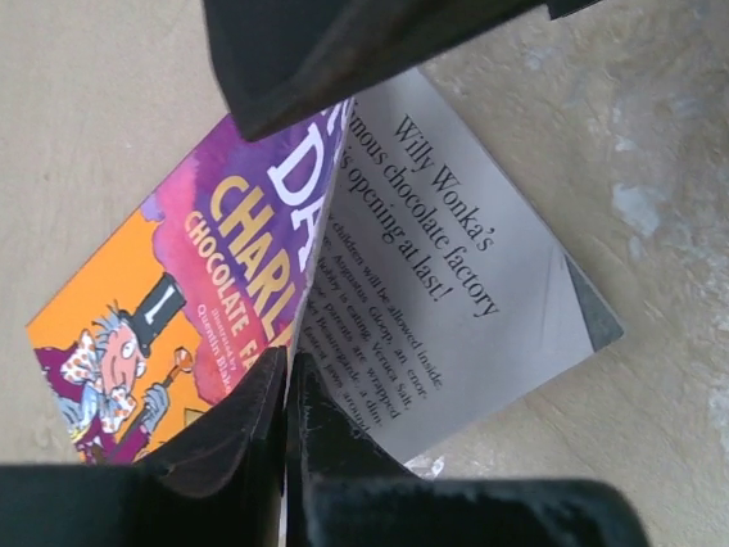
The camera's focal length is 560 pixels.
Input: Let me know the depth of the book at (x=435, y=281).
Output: 0.174 m.
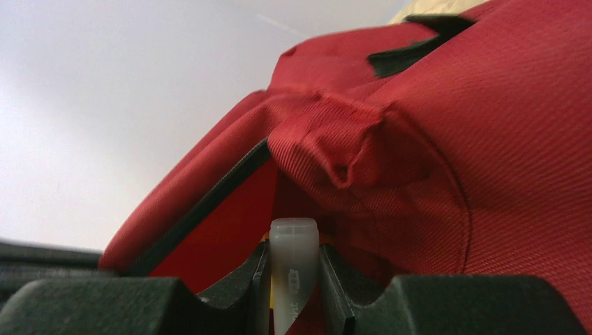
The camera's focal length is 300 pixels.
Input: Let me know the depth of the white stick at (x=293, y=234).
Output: 0.128 m.
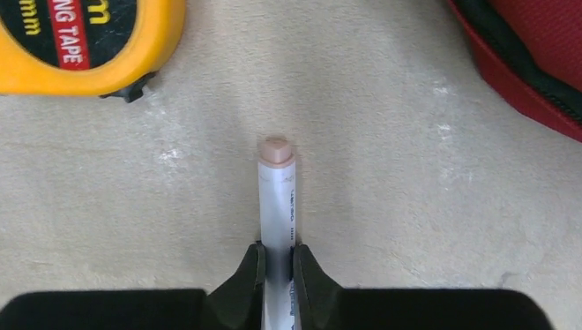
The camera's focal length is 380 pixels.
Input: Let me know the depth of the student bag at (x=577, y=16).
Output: 0.072 m.
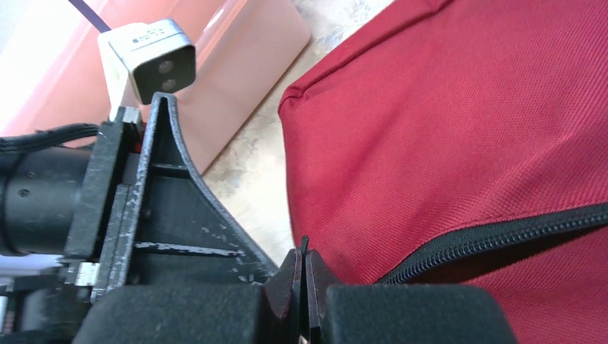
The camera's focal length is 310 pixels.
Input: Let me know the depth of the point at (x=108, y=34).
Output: 0.182 m.
